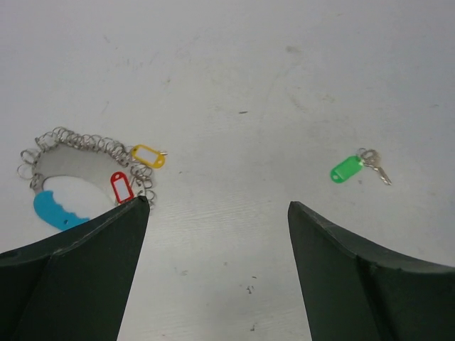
Input: From the camera's view, can you rule out the tiny silver key seen at (370, 156) being to the right of the red tag seen at (119, 180)?
Output: no
Input: Which horizontal direction in the image must a gripper holding the tiny silver key seen at (370, 156) go to deliver it to the red tag seen at (119, 180), right or left?
Output: left
Input: If x increases rightward in the image, is the image x of the yellow tag seen at (152, 158) minus the image x of the bright green tag seen at (350, 167) negative or positive?
Output: negative
Input: Nudging the yellow tag seen at (152, 158) sideways with fingers on its right side in the camera's view: away from the gripper or toward the gripper?
Output: away from the gripper
